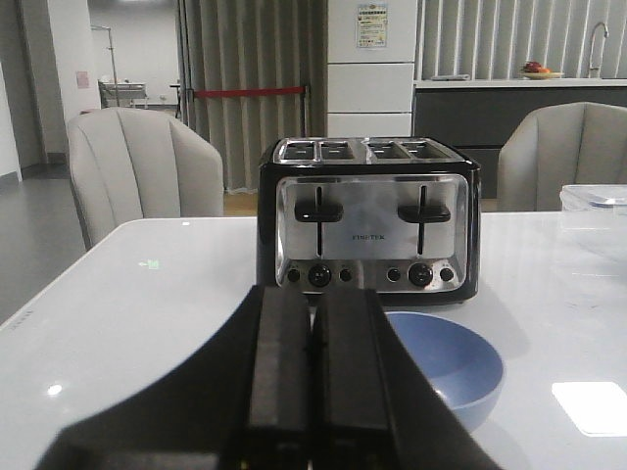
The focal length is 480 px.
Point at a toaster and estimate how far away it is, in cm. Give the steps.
Pixel: (364, 212)
Edge pixels: (258, 221), (479, 221)
Span in pixels = 479 - 258 = 221 px
Actual span ≈ 24.7 cm
Depth = focal length × actual span / span in pixels = 480 × 24.7 / 221 = 53.6 cm
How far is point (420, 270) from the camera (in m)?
0.54
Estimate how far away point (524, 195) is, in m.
1.67
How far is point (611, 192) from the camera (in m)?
0.76
